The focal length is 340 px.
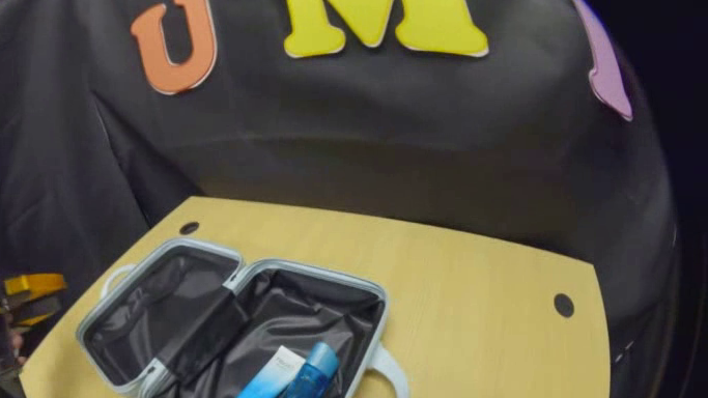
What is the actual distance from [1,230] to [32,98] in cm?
49.2

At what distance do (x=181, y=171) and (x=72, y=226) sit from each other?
374 mm

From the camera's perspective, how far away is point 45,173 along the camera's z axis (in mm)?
593

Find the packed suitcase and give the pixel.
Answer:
[237, 340]

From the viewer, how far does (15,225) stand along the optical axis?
61.3 cm

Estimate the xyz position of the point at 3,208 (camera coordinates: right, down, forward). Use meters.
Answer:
(-0.946, -0.067, 0.579)

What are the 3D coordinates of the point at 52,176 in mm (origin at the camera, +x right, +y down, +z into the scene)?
(-715, -128, 604)

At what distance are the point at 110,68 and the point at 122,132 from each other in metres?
0.175

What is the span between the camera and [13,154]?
21.15 inches

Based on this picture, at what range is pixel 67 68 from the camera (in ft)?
1.657

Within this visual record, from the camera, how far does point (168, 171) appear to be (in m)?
0.706

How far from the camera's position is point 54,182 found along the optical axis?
61.5cm

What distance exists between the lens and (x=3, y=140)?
0.509m

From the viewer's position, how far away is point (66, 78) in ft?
1.687

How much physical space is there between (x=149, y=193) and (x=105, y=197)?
12.1cm
